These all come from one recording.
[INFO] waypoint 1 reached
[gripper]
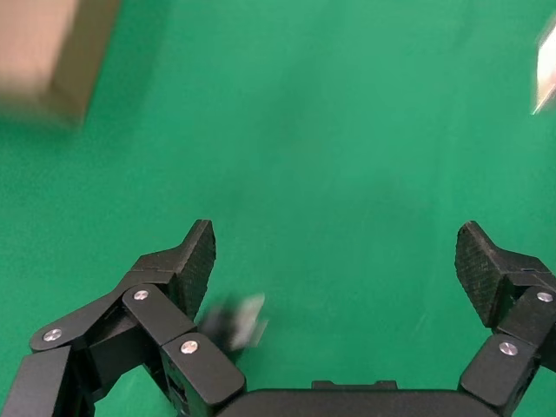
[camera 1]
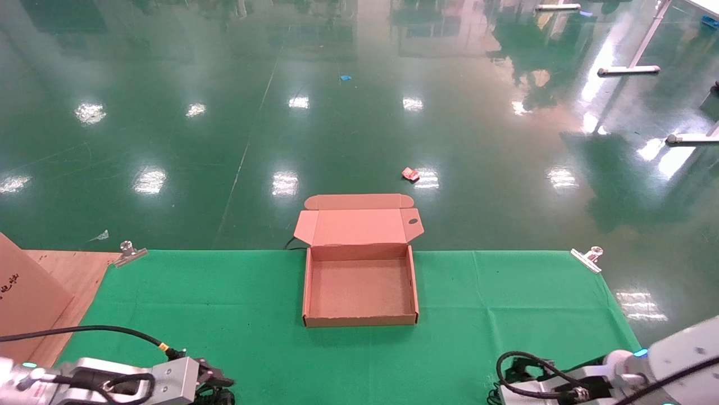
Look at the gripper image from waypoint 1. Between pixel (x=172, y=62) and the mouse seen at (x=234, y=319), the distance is 20.3 cm.
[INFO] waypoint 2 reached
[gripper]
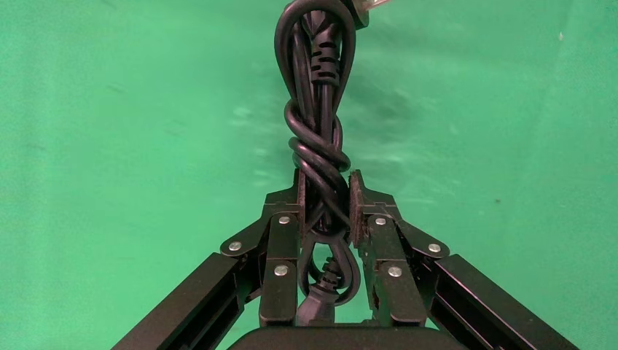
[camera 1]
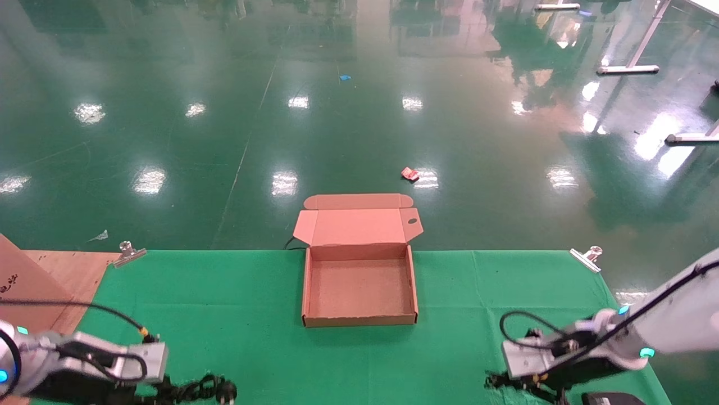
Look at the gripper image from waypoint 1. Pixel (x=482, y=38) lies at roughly 29.6 cm from the camera.
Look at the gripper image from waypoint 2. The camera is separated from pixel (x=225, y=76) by 22.4 cm.
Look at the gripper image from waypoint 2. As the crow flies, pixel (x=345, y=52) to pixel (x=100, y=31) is 19.0 cm.
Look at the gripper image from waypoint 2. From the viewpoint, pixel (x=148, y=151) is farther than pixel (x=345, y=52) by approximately 9.1 cm.
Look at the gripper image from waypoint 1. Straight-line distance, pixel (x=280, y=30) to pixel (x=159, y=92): 10.7 cm.
